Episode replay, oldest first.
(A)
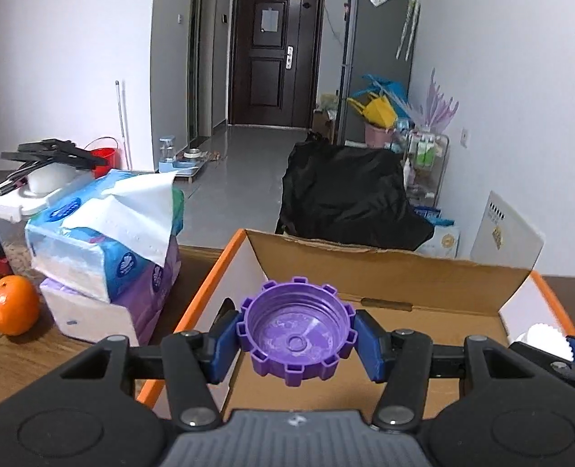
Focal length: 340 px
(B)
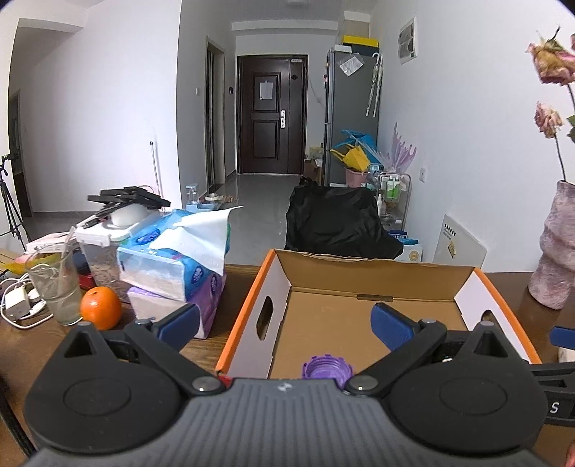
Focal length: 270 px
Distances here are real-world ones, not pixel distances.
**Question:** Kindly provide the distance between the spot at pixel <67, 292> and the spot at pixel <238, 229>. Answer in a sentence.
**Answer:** It comes to 7.2 ft.

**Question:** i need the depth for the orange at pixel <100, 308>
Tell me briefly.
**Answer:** 0.9 ft from the camera.

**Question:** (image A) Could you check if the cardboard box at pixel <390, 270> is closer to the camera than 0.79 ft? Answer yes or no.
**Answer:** no

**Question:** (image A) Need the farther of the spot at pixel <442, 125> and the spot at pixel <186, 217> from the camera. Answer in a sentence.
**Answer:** The spot at pixel <186, 217> is further away.

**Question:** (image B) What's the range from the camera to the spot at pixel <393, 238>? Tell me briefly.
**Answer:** Around 3.9 ft.

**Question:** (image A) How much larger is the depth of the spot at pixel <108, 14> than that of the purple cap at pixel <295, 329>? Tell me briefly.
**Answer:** About 5.6 ft.

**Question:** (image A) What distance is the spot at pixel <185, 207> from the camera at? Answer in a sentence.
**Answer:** That's 7.2 ft.

